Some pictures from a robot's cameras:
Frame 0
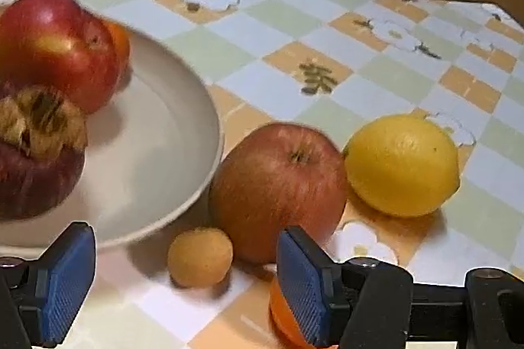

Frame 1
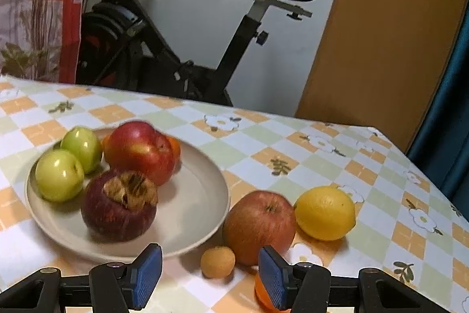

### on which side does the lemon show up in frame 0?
Right.

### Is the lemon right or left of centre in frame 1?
Right.

